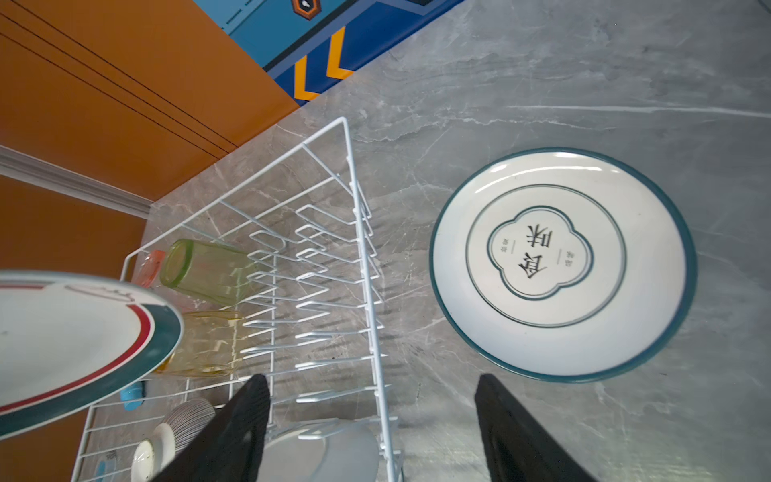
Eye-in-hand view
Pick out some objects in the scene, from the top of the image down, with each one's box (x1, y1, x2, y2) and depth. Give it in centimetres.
1. white wire dish rack: [72, 117, 403, 482]; 35.7 cm
2. white plate: [430, 148, 696, 382]; 22.1 cm
3. green glass cup: [159, 239, 258, 306]; 36.8 cm

